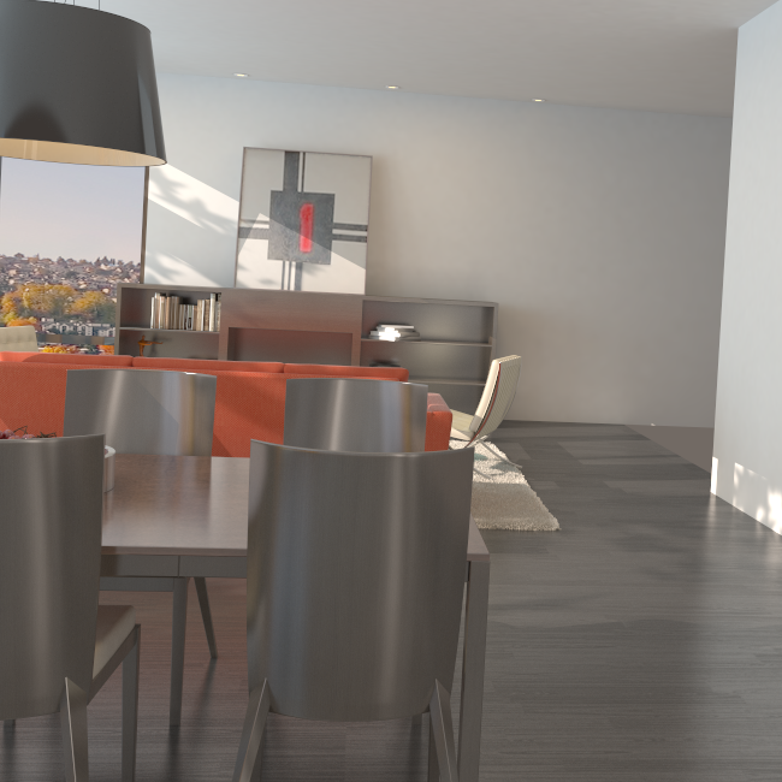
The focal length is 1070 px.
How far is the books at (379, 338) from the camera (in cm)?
993.6
